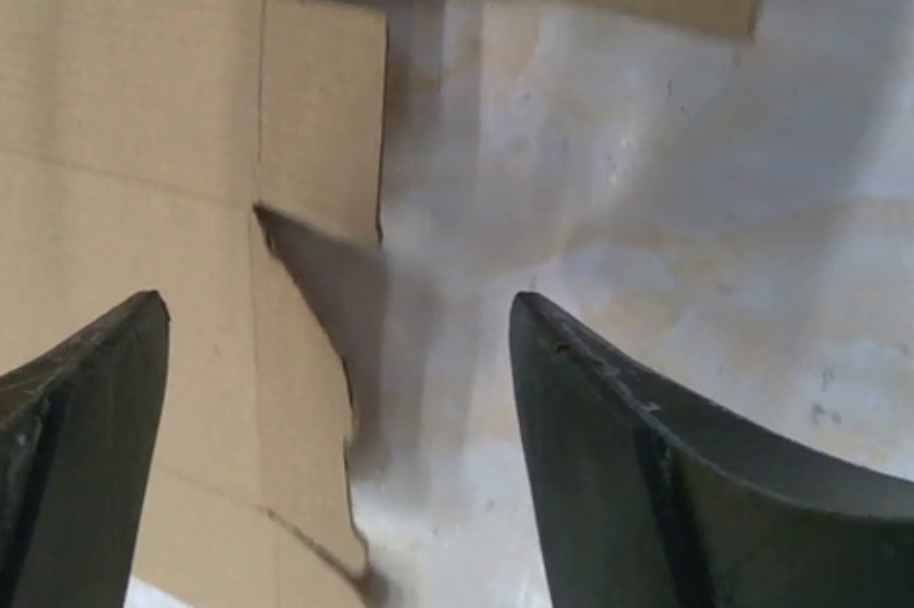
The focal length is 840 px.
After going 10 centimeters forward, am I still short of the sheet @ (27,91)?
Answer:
No.
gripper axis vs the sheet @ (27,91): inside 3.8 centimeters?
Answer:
No.
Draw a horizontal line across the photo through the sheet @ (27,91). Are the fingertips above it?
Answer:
No.
